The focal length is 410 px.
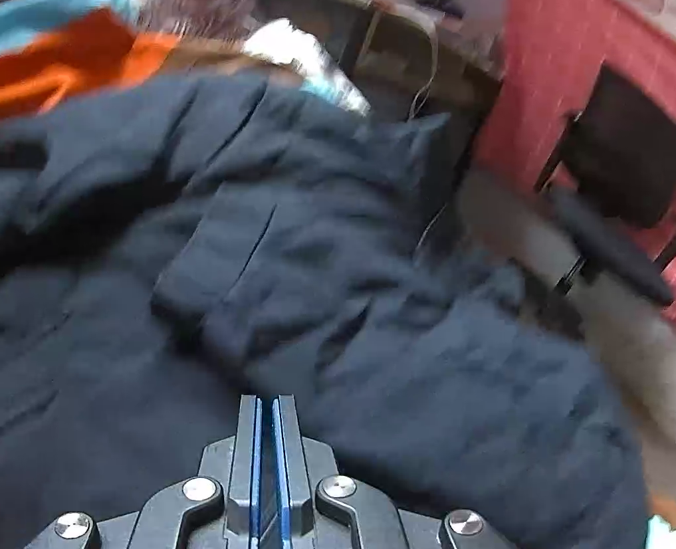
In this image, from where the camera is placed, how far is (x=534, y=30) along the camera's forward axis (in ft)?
3.98

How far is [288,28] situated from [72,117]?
53.2 centimetres

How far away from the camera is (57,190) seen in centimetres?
20.1

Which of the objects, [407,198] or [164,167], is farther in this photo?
[407,198]

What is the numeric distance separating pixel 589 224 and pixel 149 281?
3.724 ft

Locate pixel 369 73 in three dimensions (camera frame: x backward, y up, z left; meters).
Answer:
(-0.718, 0.386, -0.074)

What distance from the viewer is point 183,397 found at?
177mm

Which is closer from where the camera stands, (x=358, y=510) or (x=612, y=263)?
(x=358, y=510)

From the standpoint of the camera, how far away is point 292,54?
529mm

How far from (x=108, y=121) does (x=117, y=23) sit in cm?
23.8

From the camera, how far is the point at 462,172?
1662 mm

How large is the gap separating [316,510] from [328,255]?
17.6 centimetres

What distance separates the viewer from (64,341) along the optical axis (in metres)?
0.18

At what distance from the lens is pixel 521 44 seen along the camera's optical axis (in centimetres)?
126.3

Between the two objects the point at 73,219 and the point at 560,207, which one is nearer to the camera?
the point at 73,219

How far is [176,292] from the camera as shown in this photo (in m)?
0.20

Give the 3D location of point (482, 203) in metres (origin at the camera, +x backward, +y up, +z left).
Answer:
(-1.661, 0.308, -0.630)

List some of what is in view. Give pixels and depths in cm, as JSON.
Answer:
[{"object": "jacket", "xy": [336, 306], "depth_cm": 21.5}]
